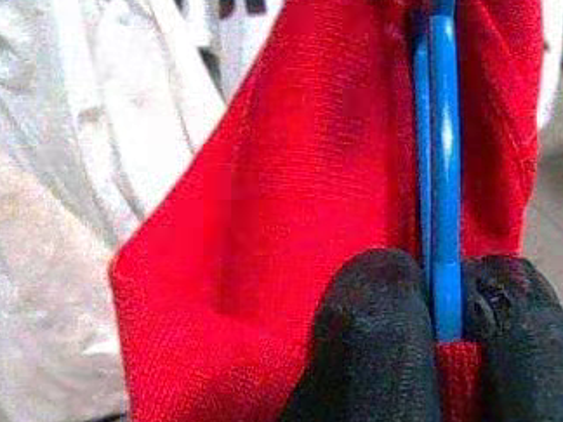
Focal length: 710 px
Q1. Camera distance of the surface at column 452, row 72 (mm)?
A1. 95 mm

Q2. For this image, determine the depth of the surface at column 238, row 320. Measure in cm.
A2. 12 cm

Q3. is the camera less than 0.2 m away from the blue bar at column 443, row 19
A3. yes

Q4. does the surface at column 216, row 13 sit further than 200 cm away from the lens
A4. no

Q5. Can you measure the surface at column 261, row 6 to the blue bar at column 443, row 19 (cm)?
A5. 67 cm

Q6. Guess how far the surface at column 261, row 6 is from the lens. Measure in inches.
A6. 29 in

